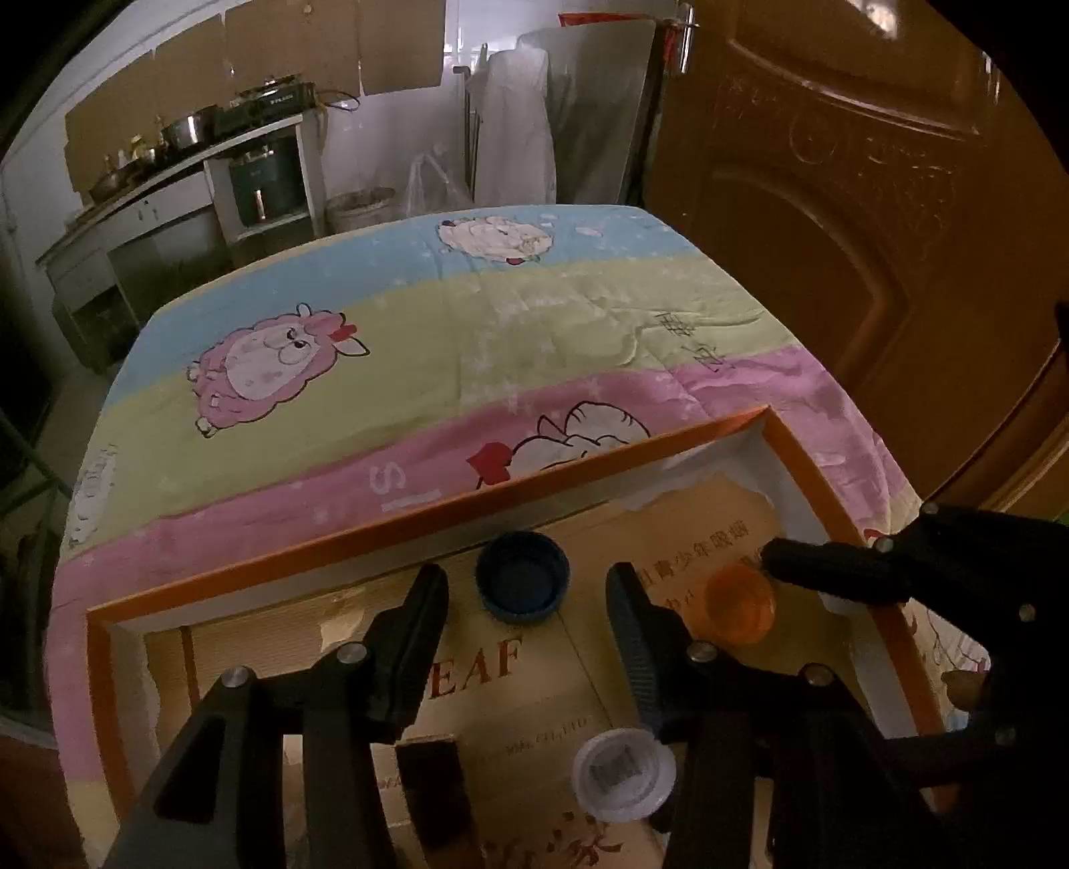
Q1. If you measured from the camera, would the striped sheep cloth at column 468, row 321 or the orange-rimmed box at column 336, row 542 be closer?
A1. orange-rimmed box

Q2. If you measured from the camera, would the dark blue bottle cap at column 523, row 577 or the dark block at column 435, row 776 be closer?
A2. dark block

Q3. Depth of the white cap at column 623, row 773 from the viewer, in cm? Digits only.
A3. 9.5

